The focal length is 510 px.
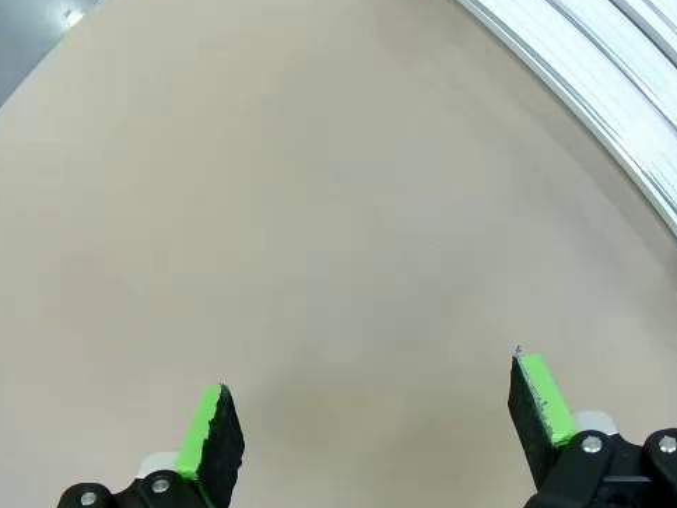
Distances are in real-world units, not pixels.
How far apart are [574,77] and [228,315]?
0.218 m

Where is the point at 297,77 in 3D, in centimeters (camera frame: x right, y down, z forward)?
(-2.2, -9.5, 26.3)

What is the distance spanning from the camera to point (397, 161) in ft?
0.819

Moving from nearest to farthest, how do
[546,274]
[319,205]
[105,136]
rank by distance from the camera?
[546,274], [319,205], [105,136]

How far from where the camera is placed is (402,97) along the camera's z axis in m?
0.252

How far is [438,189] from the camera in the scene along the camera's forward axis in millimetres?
245

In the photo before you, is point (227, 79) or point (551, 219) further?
point (227, 79)

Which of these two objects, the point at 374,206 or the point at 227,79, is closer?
the point at 374,206

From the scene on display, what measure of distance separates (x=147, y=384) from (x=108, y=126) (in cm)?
15.6

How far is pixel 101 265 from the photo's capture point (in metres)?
0.277

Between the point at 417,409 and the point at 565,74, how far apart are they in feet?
0.603

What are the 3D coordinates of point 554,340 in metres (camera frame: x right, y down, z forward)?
(0.105, 0.043, 0.229)

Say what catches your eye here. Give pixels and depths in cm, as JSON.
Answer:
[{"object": "rack", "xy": [665, 102], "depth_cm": 21.9}]

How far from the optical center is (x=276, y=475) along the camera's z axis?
249mm

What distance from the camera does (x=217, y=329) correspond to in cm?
26.0

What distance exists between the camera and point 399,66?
0.253m

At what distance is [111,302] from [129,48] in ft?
0.526

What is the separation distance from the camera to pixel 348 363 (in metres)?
0.247
